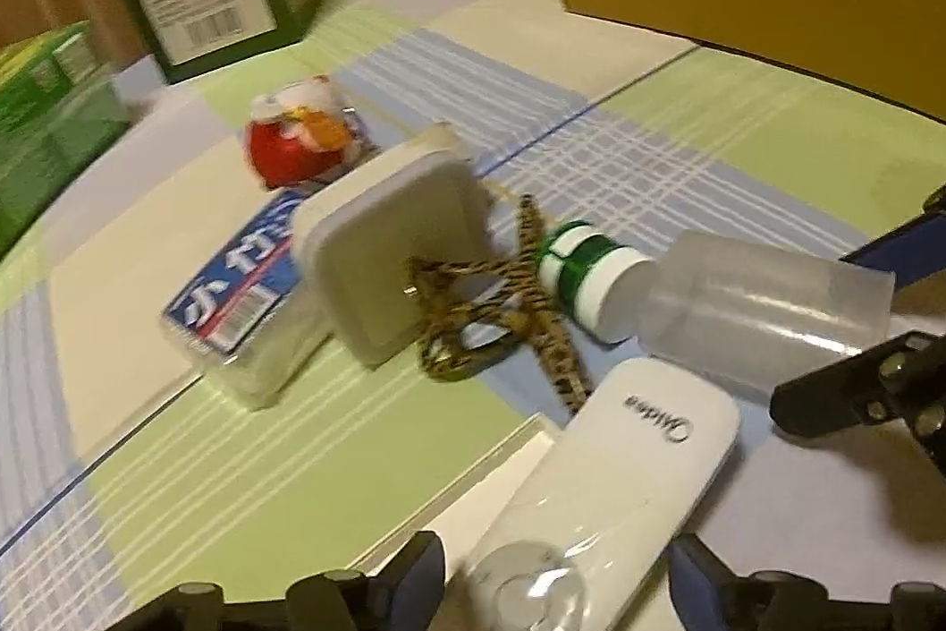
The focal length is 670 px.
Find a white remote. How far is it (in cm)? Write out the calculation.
Location: (602, 522)
Endpoints: (513, 494), (646, 583)
Apparent size = √((646 − 513)² + (583 − 494)²) = 160 px
Actual size ≈ 4.2 cm
Distance from the camera = focal length × actual size / apparent size = 670 × 4.2 / 160 = 17.6 cm
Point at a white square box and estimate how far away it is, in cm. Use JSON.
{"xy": [390, 251], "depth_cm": 21.3}
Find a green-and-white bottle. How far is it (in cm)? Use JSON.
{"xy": [588, 277], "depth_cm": 21.0}
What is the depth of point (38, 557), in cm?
20.3
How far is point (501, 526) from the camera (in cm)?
16.9
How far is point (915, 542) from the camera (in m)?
0.169
